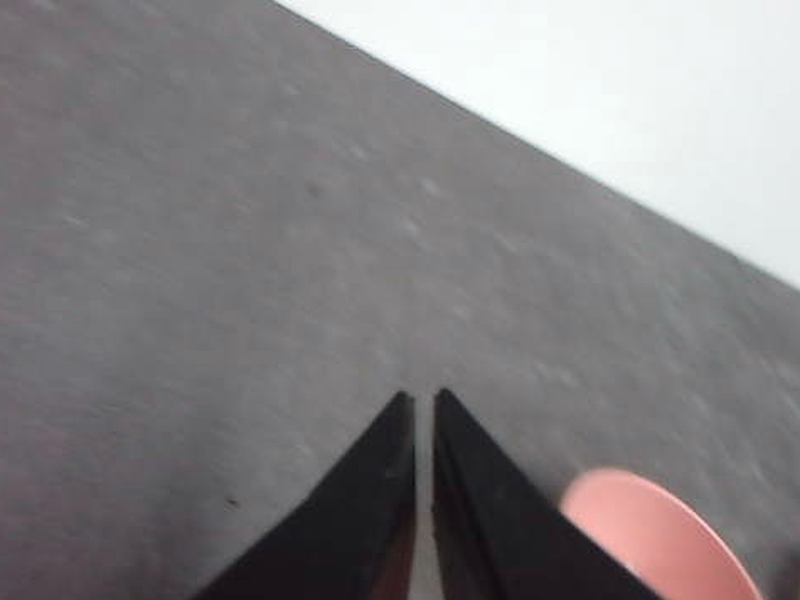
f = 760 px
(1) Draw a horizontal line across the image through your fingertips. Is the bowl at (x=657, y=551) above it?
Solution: no
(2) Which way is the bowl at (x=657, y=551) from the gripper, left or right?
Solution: right
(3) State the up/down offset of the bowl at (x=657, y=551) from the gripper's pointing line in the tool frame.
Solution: down by 20.9cm
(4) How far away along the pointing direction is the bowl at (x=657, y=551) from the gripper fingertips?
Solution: 19.3cm
